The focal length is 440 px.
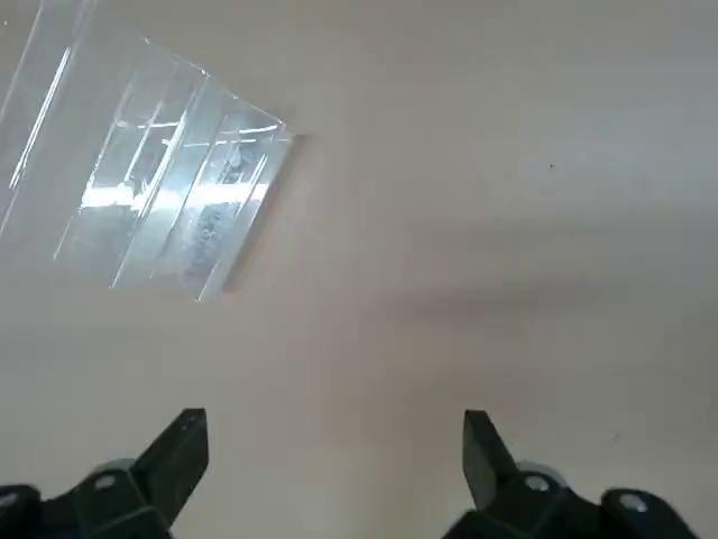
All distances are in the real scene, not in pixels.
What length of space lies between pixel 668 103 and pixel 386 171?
0.37 m

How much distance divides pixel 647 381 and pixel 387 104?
522mm

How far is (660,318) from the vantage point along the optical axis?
0.59 m

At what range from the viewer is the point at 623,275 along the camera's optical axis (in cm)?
58.6

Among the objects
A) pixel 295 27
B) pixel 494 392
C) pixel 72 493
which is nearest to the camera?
pixel 72 493

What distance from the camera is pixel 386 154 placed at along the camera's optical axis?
1.862 ft

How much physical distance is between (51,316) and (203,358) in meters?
0.22

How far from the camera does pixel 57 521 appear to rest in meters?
0.10

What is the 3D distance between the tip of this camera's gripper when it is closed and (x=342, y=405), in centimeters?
47.9

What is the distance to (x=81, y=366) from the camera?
24.09 inches

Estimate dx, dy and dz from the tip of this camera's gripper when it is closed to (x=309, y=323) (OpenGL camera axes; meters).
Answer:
(-0.063, -0.016, -0.444)

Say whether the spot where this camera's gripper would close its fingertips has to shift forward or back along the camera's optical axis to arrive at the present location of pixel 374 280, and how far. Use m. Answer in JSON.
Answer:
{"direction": "forward", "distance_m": 0.435}

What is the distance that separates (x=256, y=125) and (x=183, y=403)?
399 millimetres

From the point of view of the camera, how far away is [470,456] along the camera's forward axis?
15.0cm

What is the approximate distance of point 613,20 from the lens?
541 mm

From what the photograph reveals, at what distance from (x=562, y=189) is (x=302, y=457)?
1.699 feet

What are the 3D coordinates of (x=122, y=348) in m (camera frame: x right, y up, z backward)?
(-0.335, -0.102, -0.608)

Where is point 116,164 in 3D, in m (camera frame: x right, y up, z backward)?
(-0.316, 0.143, -0.557)

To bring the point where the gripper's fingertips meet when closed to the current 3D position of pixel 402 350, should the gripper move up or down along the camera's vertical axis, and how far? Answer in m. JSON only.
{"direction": "down", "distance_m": 0.053}

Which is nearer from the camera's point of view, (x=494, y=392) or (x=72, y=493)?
(x=72, y=493)

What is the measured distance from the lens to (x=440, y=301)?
0.59 metres

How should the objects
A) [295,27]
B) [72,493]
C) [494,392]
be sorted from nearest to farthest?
[72,493] → [295,27] → [494,392]

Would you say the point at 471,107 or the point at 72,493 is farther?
the point at 471,107

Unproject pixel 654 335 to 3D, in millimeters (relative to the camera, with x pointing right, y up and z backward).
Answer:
(406, -82, -596)

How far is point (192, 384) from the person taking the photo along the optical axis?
61.4cm

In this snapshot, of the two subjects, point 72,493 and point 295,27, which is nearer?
point 72,493

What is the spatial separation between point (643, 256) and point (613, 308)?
79 millimetres
